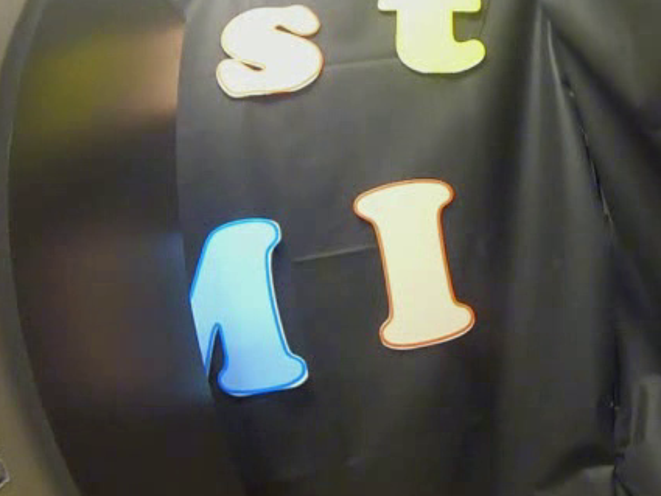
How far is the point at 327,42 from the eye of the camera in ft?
2.868

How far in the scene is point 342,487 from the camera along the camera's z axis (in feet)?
2.528

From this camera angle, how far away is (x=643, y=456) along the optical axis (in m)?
0.586

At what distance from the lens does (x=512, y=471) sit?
0.770 meters

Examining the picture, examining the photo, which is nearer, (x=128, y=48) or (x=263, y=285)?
(x=128, y=48)

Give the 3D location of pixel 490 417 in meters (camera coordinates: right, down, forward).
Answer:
(0.275, 0.340, 0.801)

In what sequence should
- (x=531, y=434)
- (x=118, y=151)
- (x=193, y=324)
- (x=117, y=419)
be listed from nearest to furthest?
(x=117, y=419) < (x=118, y=151) < (x=193, y=324) < (x=531, y=434)

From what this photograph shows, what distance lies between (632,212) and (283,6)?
2.513ft

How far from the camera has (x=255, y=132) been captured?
32.98 inches

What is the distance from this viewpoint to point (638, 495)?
577 millimetres

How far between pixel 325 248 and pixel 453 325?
0.842 ft

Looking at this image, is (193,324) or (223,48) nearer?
(193,324)

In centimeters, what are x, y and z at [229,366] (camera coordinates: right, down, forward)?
(-16.7, 20.1, 76.4)

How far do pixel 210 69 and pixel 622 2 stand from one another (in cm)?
68.2

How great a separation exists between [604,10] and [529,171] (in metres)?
0.354

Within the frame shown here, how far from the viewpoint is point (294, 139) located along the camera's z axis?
842mm

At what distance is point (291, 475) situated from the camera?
0.769 m

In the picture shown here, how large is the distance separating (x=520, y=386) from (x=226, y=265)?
1.787 ft

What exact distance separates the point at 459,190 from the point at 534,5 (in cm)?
50.2

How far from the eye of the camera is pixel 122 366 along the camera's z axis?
0.380 metres

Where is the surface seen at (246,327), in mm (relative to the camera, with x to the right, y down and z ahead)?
(-135, 134, 770)

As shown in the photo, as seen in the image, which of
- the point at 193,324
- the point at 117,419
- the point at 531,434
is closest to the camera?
the point at 117,419

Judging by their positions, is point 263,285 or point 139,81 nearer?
point 139,81
